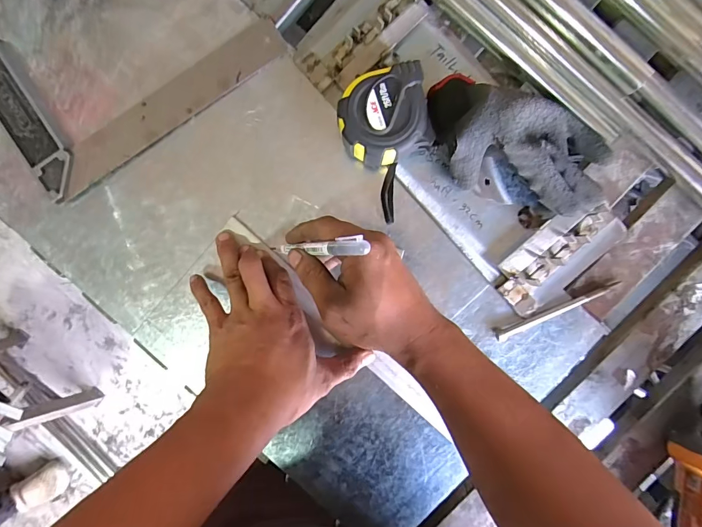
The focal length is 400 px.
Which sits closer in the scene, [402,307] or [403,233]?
[402,307]

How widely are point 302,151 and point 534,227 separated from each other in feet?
0.824

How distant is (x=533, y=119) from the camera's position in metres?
0.373

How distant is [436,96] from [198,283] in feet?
0.988

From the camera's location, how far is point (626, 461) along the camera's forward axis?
430mm

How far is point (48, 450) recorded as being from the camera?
1372 mm

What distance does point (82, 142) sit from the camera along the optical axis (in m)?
0.423

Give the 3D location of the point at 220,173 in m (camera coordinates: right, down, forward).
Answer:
(-0.138, -0.096, 0.427)

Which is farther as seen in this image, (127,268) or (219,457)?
(127,268)

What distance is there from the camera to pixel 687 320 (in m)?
0.422

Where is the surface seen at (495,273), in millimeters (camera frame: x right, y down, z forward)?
(150, 10, 420)

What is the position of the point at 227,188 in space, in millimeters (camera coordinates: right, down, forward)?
(-131, -80, 429)

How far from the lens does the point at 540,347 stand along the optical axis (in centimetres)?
42.8

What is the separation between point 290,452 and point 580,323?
1.105 ft

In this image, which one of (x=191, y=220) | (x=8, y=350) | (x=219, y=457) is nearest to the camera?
(x=219, y=457)

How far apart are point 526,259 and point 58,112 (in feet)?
1.678

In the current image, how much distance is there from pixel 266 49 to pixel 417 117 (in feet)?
0.578

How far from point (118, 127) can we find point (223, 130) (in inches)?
4.40

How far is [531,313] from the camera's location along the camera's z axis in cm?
42.1

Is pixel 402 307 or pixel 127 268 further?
pixel 127 268

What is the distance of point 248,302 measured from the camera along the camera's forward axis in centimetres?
37.2

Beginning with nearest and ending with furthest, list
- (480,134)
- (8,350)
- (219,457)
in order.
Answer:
(219,457)
(480,134)
(8,350)

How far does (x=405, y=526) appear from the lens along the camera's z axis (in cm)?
44.1
